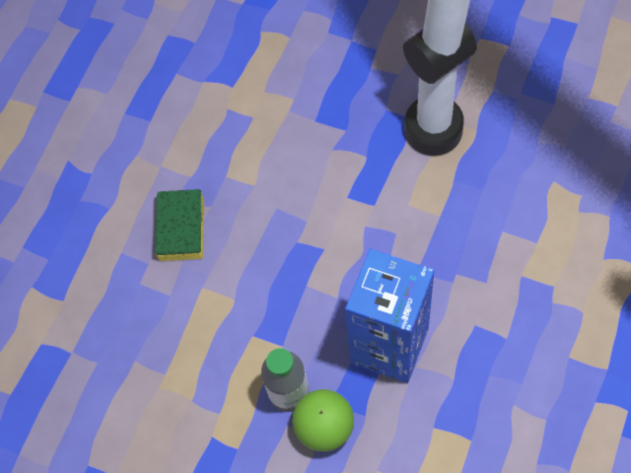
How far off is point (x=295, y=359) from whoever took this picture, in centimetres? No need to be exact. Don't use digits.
one hundred twenty-five centimetres
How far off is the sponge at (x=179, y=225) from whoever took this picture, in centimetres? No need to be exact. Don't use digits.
one hundred forty-one centimetres
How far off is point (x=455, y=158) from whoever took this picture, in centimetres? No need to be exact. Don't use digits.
one hundred forty-five centimetres
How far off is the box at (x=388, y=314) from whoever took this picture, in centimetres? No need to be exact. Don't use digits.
one hundred sixteen centimetres
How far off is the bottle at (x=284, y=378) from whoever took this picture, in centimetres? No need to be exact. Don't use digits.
one hundred twenty-three centimetres
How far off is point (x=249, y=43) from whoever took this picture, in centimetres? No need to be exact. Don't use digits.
one hundred fifty-five centimetres
